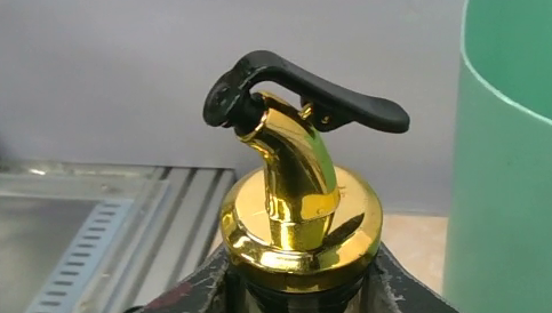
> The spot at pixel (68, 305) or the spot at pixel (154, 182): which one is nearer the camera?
the spot at pixel (68, 305)
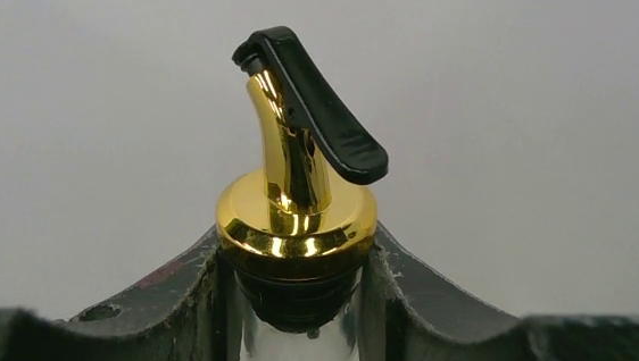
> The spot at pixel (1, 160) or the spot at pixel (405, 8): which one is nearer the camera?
the spot at pixel (405, 8)
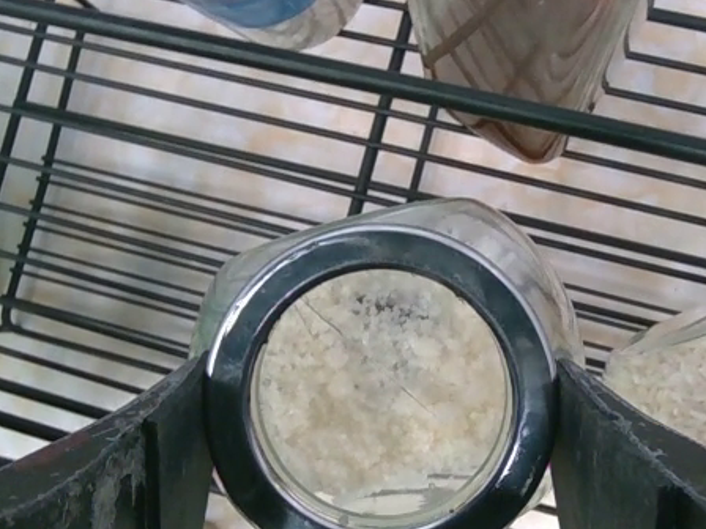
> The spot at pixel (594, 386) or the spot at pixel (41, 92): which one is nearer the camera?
the spot at pixel (594, 386)
